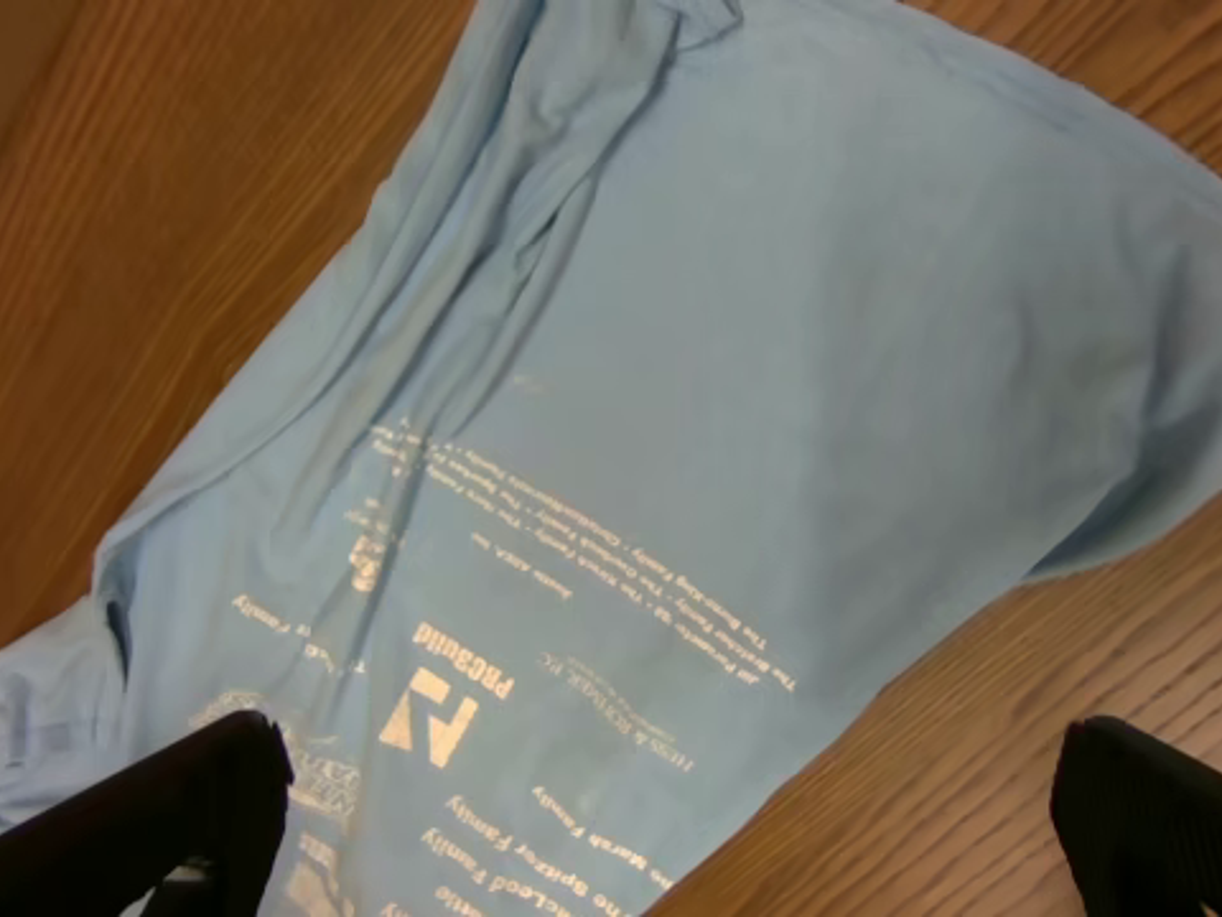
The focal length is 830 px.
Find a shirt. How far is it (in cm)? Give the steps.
Location: (752, 383)
Opposite edges: (388, 179), (801, 767)
Size in pixels = sqrt((801 - 388)^2 + (767 - 179)^2) = 719 px
Physical size ≈ 32.3 cm
Distance = focal length * physical size / size in pixels = 830 * 32.3 / 719 = 37.3 cm
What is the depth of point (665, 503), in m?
0.37
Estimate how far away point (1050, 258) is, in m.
0.31
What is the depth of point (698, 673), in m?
0.38
